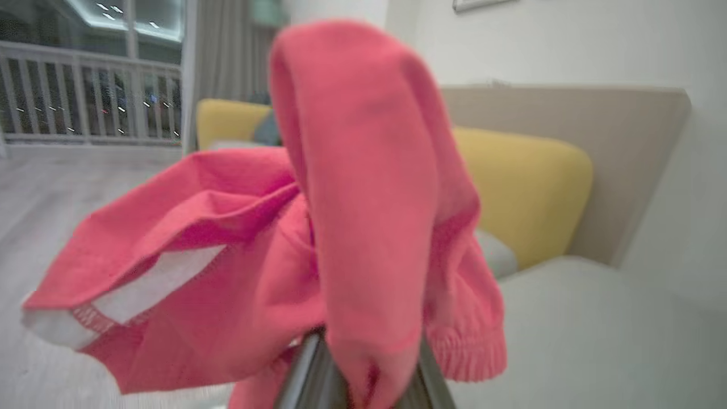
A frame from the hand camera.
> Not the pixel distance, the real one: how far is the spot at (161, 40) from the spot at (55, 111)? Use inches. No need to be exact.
The 3D distance between the spot at (161, 40) and the spot at (55, 111) comes to 54 in.
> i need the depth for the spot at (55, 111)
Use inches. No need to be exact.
The spot at (55, 111) is at a depth of 111 in.
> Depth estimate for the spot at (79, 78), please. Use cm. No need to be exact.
The z-distance from the camera to the spot at (79, 78) is 288 cm.
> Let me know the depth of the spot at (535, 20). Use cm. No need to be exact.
The depth of the spot at (535, 20) is 155 cm.
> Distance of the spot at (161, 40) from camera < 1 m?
No.
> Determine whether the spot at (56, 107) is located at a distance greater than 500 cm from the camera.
No.
